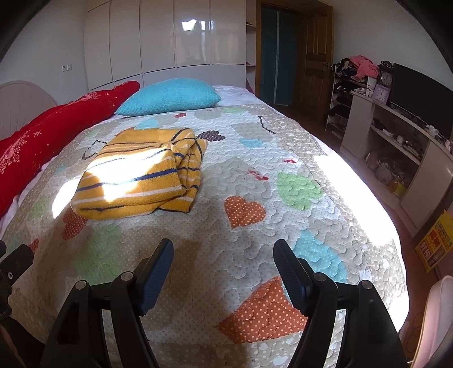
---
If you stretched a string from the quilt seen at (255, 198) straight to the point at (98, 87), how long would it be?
258.4 cm.

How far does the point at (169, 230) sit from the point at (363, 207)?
31.2 cm.

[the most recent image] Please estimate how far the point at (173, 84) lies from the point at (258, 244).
68.0 cm.

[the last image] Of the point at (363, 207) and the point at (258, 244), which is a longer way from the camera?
The point at (363, 207).

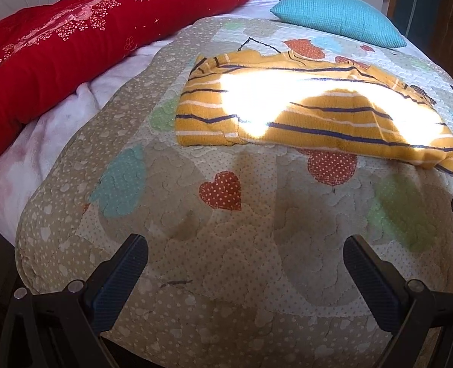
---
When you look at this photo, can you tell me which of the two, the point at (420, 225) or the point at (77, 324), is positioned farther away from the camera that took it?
The point at (420, 225).

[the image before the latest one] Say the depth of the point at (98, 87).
153.9 cm.

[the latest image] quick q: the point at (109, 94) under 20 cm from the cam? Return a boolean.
False

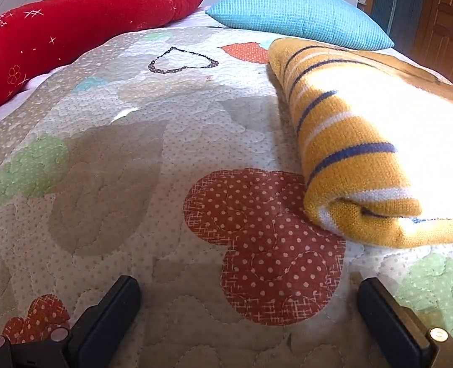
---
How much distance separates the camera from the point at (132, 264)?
10.8 cm.

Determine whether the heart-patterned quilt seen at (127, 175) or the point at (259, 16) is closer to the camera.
The heart-patterned quilt seen at (127, 175).

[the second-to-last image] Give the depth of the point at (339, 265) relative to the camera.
16.3 cm.

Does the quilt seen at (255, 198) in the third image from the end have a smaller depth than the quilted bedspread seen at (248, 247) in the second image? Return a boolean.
False

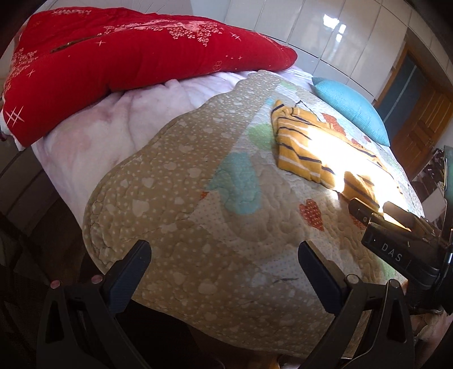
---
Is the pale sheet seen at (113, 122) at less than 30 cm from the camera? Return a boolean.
True

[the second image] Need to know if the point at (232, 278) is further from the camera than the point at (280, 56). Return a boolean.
False

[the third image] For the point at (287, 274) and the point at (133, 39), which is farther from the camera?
The point at (133, 39).

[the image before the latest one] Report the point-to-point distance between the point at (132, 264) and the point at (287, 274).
7.0 cm.

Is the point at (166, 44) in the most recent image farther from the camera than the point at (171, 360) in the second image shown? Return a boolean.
True

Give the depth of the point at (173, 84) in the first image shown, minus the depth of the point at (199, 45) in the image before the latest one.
16.7 cm.

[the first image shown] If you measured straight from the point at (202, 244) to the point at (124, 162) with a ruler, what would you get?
15.7 cm.

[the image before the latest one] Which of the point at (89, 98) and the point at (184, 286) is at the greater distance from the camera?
The point at (89, 98).

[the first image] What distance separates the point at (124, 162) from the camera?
21.6 cm.

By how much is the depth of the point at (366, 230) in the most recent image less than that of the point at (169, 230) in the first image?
10.6 cm.

